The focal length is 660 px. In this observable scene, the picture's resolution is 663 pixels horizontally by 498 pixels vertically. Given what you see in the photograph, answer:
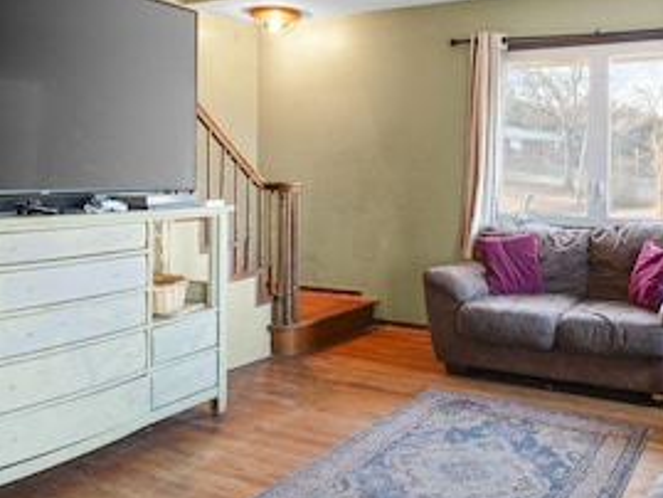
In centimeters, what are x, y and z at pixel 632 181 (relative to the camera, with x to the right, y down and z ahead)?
(206, -46, 425)

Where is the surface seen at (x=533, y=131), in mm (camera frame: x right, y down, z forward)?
(1489, -860, 4623)

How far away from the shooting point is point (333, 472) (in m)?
2.87

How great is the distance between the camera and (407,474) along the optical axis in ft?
9.21

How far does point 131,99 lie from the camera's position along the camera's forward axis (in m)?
3.26

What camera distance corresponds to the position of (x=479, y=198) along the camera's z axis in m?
4.61

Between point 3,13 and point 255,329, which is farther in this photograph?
point 255,329

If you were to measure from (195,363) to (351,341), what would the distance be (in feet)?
5.50

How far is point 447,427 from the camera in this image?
3266 mm

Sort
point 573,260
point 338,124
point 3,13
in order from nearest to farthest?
1. point 3,13
2. point 573,260
3. point 338,124

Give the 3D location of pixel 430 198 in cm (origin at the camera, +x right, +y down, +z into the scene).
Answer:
(79, -40, 507)

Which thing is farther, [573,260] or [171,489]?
[573,260]

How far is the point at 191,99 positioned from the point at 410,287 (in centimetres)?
243

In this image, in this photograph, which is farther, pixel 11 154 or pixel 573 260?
pixel 573 260

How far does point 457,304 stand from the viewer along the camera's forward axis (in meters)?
3.97

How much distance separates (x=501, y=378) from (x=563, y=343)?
53 cm

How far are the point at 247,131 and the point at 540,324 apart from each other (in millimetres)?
3205

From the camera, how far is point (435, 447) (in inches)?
120

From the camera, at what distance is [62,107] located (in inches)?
118

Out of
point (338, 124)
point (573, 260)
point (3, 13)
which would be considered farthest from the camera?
point (338, 124)

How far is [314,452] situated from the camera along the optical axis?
10.1 feet

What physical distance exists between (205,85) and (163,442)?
3.00 m

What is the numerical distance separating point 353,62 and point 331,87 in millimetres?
292
